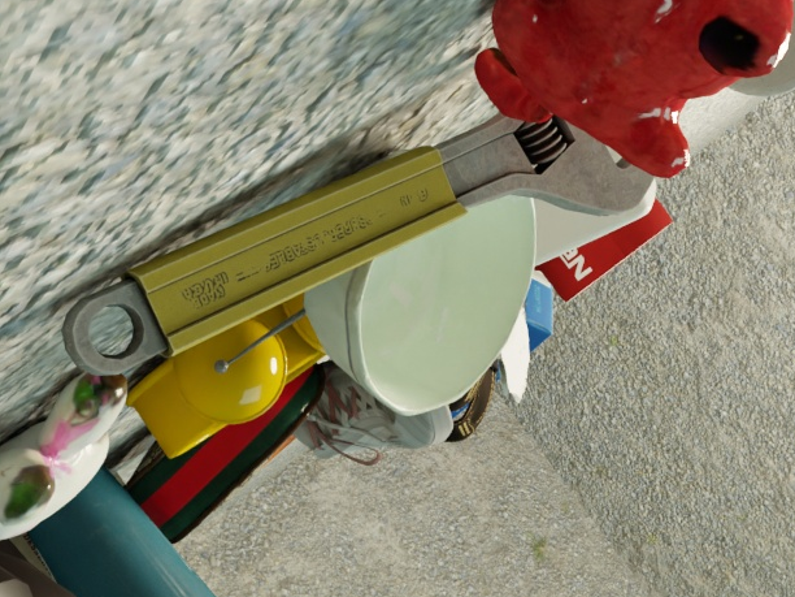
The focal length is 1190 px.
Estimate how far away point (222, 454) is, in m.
0.78
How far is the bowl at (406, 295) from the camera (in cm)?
52.1
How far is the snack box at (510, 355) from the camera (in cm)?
103.2
